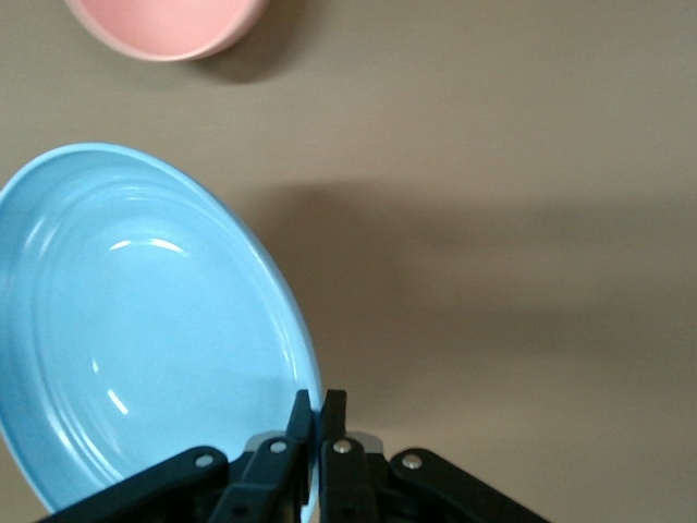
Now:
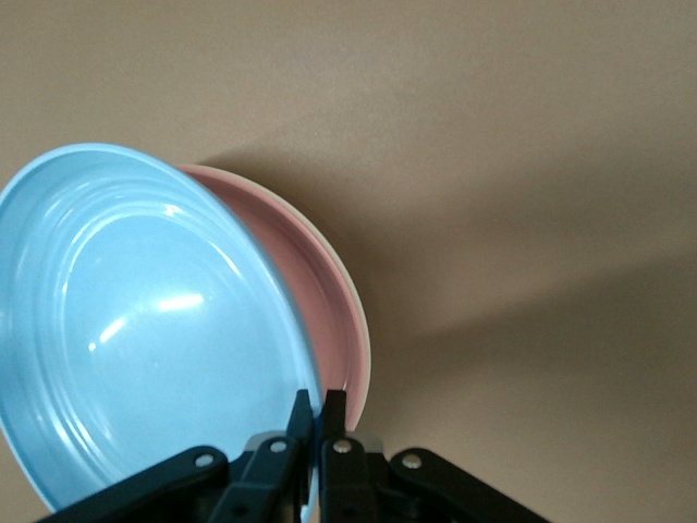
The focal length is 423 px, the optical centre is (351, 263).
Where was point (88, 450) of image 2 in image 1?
moved
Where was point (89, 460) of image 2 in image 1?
moved
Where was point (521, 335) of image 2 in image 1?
hidden
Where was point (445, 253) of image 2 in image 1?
hidden
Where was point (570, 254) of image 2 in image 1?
hidden
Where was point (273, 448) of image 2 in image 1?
on the gripper
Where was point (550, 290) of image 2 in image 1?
hidden
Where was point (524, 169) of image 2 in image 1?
hidden
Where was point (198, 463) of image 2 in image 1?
on the gripper
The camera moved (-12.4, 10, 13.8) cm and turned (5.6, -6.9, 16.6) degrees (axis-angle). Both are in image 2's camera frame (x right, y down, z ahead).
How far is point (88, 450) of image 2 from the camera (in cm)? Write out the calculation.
Same point in image 1: it moved, so can't triangulate
Depth ≈ 18.7 cm
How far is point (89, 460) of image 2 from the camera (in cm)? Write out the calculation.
Same point in image 1: it moved, so can't triangulate
Depth ≈ 18.7 cm
